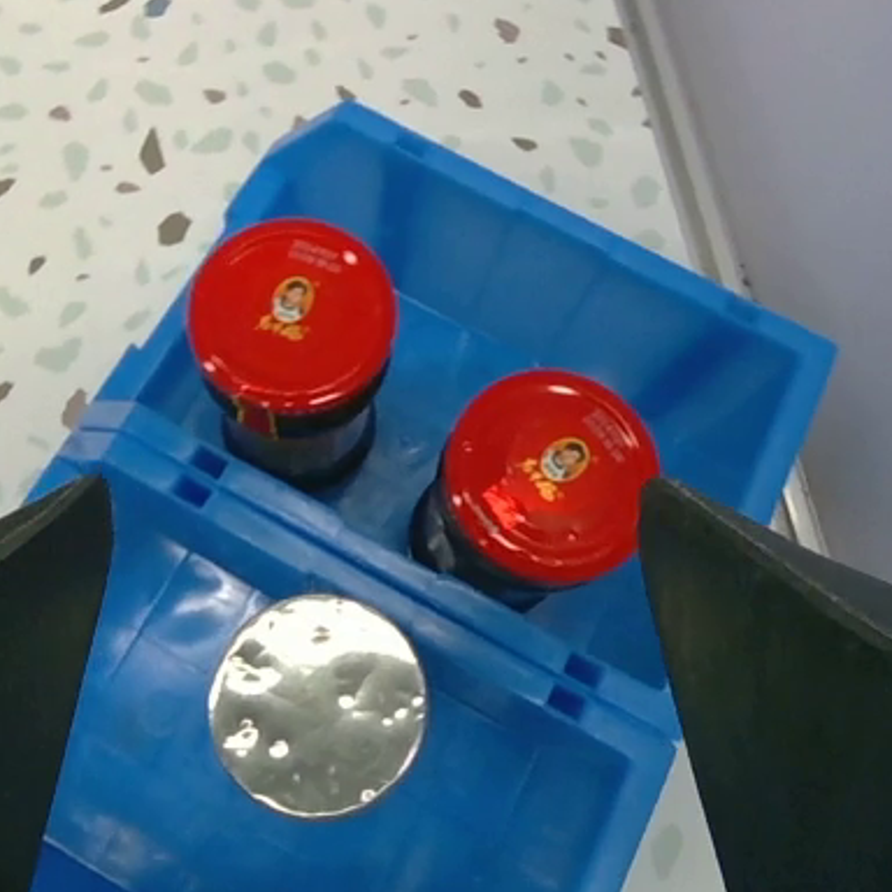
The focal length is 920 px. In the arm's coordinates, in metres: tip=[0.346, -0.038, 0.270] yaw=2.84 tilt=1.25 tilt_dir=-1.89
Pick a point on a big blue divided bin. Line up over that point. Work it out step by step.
Big blue divided bin: pixel (509, 830)
Going straight down, the gripper lands at: (356, 599)
Error right in the image ~ 0.065 m
Error up in the image ~ -0.068 m
Image right, in the arm's axes = (cos(yaw), sin(yaw)) = (cos(2.84), sin(2.84)) = (-0.955, 0.297)
Image up, in the arm's axes = (-sin(yaw), cos(yaw)) = (-0.297, -0.955)
Move = error right * image right + error up * image up = 0.065 * (-0.955, 0.297) + (-0.068) * (-0.297, -0.955) = (-0.042, 0.084) m
Target = tip + move = (0.346, -0.038) + (-0.042, 0.084) = (0.304, 0.046) m
Distance to move = sqrt((-0.042)**2 + 0.084**2) = 0.094 m
Lined up before the move (within 0.02 m)? 0.094 >= 0.02, so no
